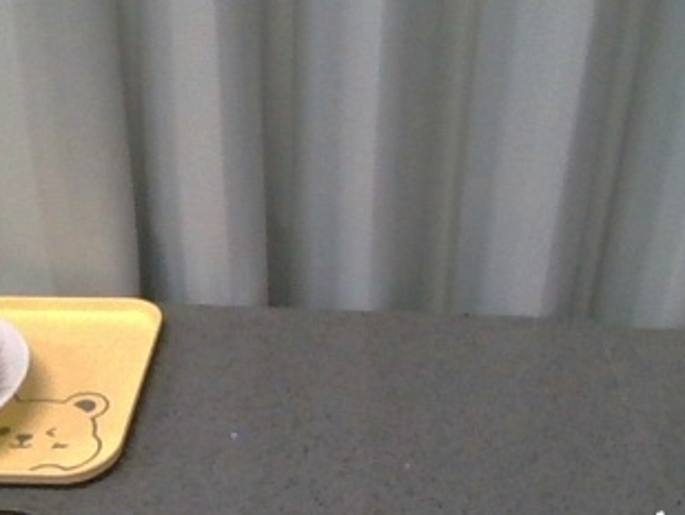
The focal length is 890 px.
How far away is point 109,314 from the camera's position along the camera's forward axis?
0.72m

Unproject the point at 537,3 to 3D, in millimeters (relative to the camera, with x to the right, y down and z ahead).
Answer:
(137, -179, 654)

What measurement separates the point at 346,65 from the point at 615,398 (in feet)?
1.03

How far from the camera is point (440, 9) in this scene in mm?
681

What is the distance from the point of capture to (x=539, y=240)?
2.359 feet

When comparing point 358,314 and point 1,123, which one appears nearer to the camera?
point 1,123

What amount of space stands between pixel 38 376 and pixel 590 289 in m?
0.46

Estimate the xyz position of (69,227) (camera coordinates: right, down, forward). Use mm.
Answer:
(-223, -24, 714)

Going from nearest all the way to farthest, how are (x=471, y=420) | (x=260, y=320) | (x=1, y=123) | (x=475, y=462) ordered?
(x=475, y=462) → (x=471, y=420) → (x=1, y=123) → (x=260, y=320)

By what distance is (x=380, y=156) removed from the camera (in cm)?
69.4

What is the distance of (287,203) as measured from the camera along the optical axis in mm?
752

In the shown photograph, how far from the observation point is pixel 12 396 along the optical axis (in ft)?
1.83

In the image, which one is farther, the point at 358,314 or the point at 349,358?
the point at 358,314

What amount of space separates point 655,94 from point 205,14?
0.34 meters

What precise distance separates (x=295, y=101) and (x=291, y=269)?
14.8cm

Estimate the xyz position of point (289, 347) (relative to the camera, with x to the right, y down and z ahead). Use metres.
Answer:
(-0.042, 0.071, 0.690)

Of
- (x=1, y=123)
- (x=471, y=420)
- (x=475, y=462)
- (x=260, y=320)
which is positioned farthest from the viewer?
(x=260, y=320)

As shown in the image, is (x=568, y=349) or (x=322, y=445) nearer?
(x=322, y=445)

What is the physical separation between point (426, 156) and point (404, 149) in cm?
2.6

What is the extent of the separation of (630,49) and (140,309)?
16.98 inches

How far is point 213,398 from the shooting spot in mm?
620

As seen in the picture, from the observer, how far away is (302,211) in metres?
0.75

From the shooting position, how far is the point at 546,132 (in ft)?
2.24
